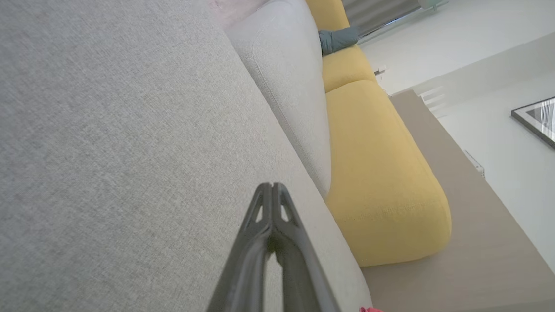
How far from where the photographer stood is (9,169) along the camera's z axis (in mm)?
103

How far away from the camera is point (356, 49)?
215.6 centimetres

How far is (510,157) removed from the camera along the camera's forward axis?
51.79 inches

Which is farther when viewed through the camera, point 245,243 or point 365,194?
point 365,194

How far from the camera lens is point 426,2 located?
8.780 feet

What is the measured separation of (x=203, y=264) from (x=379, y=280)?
2.980ft

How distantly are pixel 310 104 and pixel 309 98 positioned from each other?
22mm

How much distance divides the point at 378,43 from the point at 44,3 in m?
3.326

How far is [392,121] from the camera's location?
113.1cm

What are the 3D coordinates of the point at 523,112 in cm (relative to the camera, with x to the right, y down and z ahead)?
(150.3, -26.5, 146.1)

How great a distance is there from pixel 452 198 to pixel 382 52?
2124 mm

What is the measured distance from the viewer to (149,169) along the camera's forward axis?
16.7 centimetres

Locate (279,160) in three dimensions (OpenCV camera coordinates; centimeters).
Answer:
(0.3, 0.8, 37.7)

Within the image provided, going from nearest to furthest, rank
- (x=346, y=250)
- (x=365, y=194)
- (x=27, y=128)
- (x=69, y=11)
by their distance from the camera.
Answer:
(x=27, y=128) < (x=69, y=11) < (x=346, y=250) < (x=365, y=194)

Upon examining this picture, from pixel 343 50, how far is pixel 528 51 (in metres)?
1.284

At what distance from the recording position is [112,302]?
12.3 centimetres

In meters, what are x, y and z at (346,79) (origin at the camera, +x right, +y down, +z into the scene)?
(0.478, -0.531, 1.719)

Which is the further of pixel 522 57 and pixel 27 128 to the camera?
pixel 522 57

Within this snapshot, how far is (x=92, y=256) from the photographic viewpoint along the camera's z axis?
12.2cm

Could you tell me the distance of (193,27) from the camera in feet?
0.954

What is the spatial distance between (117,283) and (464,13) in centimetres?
339.7

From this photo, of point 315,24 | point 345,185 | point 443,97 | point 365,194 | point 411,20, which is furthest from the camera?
point 411,20

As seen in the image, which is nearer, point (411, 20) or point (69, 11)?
point (69, 11)
